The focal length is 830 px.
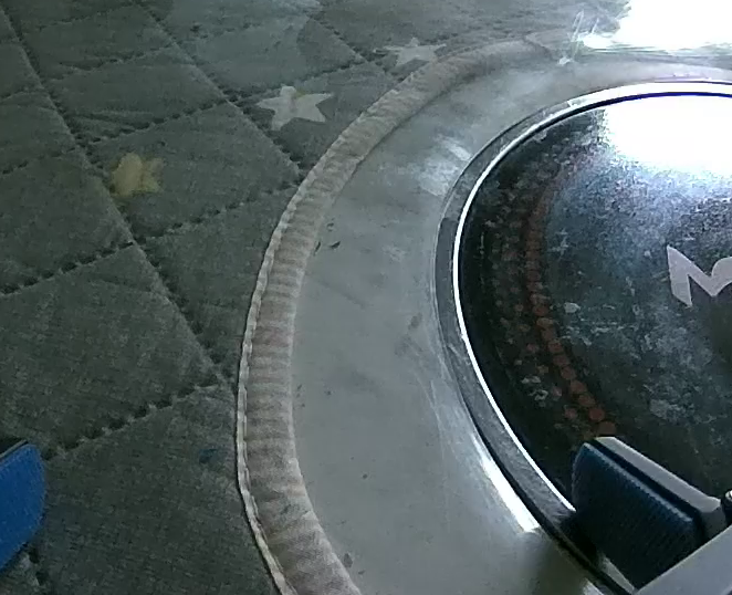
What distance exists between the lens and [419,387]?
17.6cm

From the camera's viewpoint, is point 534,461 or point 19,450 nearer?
point 19,450

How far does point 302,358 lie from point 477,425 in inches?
1.60

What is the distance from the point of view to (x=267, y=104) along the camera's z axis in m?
0.259

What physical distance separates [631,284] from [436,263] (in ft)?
0.167

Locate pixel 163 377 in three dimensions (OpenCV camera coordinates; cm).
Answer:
(-4.3, 1.7, 17.1)

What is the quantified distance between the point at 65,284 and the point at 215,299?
38mm

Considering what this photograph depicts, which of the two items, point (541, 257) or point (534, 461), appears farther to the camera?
point (541, 257)

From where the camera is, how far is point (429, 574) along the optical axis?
0.142 metres

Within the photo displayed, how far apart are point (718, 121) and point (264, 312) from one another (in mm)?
182

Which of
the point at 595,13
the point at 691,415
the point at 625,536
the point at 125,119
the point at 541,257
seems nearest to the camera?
the point at 625,536

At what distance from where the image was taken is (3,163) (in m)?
0.232

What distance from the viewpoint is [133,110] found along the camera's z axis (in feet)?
0.843

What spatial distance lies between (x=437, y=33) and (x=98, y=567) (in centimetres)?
23.6

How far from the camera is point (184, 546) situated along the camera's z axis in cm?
14.1

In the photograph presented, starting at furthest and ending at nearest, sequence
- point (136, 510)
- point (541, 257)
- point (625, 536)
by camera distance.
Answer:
point (541, 257) → point (136, 510) → point (625, 536)

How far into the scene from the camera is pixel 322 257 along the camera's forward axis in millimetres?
207

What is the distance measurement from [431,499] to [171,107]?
162 mm

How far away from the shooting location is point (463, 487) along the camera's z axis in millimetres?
157

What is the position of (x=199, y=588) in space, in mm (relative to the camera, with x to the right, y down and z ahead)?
(-28, 50, 134)

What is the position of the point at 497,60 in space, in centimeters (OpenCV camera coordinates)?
(4.8, -8.6, 29.0)

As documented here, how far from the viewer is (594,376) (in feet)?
0.595

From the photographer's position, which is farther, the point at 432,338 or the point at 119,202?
the point at 119,202
